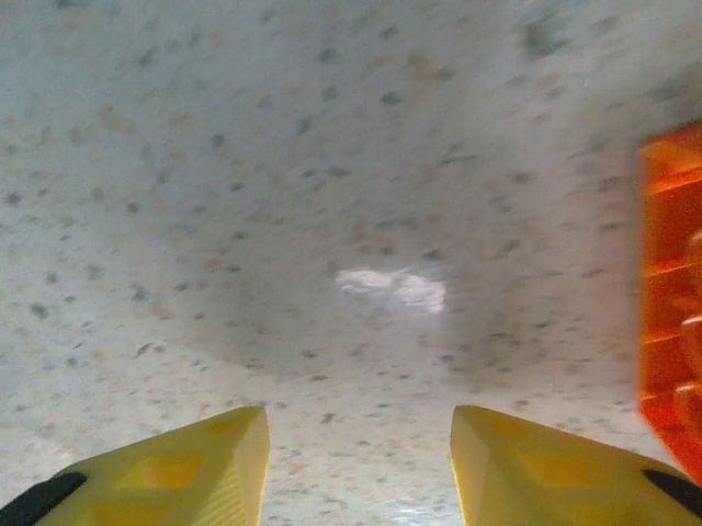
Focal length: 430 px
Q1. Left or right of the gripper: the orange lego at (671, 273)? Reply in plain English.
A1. The side of the gripper that the orange lego at (671, 273) is on is the right.

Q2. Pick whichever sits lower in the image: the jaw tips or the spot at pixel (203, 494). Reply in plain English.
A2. In the image, the spot at pixel (203, 494) appears lower than the jaw tips.

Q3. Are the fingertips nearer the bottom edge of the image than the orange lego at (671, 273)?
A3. Yes.

